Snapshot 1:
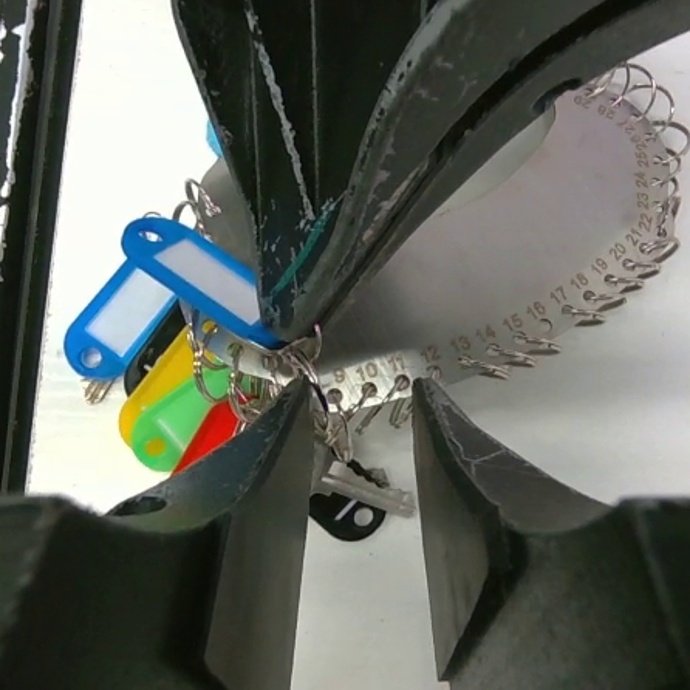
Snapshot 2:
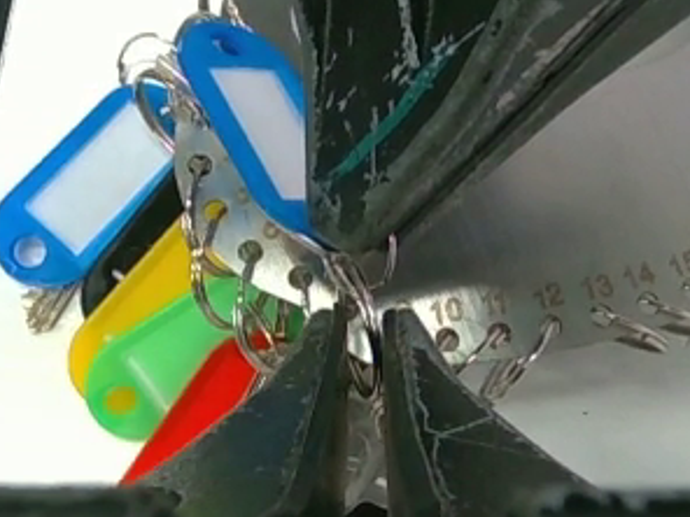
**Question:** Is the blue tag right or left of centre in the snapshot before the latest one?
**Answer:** Left.

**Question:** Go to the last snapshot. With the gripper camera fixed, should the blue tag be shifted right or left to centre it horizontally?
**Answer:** Right.

